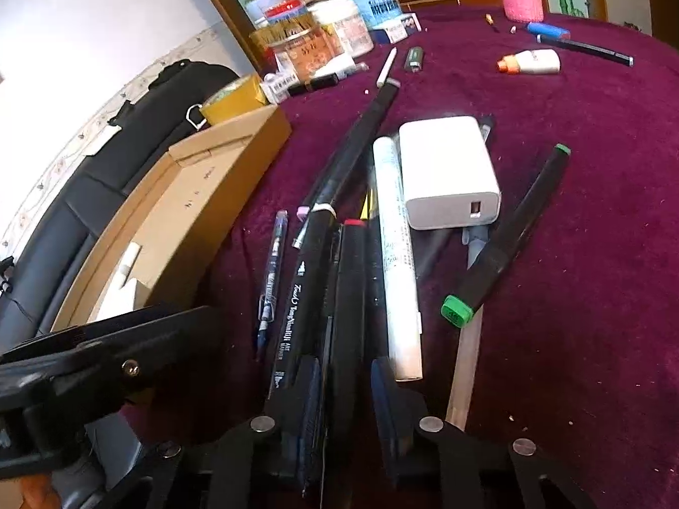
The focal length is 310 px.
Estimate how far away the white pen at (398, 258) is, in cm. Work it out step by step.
True size ≈ 1.5 cm
Opposite edges: (381, 260), (412, 257)
Size in the image = √((412 − 381)² + (260 − 257)²) = 31 px
Depth = focal length × true size / size in the image = 310 × 1.5 / 31 = 15.0 cm
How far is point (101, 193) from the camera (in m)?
0.892
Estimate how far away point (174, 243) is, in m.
0.259
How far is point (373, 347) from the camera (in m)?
0.134
